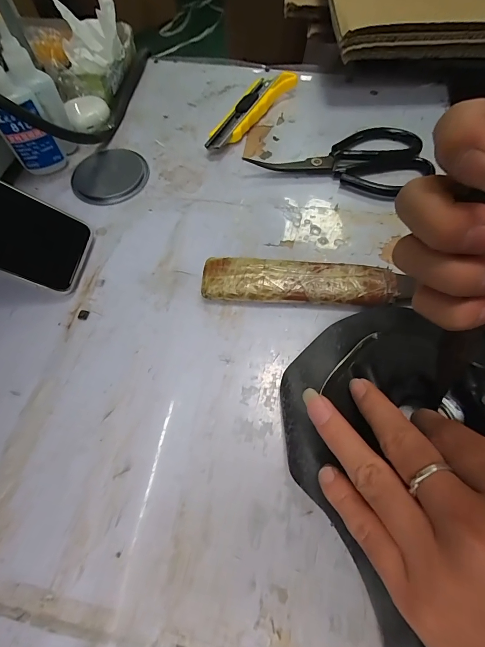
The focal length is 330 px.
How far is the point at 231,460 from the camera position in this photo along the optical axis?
0.230 meters

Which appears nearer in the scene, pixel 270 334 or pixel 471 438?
pixel 471 438

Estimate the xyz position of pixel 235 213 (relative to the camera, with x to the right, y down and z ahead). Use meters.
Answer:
(-0.007, -0.110, 0.331)

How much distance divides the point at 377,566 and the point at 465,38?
47.9cm

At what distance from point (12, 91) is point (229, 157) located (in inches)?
8.23

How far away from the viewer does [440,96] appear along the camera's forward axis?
40.7cm

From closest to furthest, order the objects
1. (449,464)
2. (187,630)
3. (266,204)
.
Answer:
(449,464) < (187,630) < (266,204)

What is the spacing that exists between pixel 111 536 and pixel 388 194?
369mm

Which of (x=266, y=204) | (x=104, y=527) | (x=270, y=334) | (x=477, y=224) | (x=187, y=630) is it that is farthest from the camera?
(x=266, y=204)

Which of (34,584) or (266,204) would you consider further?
(266,204)

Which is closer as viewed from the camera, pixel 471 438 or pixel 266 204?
pixel 471 438

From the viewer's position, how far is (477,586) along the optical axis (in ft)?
0.409

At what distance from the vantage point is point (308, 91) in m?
0.421

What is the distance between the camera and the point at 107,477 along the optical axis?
228 mm

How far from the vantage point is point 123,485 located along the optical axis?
0.225m

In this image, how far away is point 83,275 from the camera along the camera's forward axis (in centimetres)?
30.2

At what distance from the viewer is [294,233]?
31.3cm

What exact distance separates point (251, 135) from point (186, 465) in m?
0.362

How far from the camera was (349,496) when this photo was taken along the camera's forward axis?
0.574 ft

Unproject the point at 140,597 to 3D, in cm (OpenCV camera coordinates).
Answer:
(-6.2, 16.5, 19.9)

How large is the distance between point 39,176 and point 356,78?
410 mm

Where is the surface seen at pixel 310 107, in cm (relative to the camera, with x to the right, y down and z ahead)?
(8.3, -26.4, 40.5)

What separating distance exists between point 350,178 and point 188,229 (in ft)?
0.561
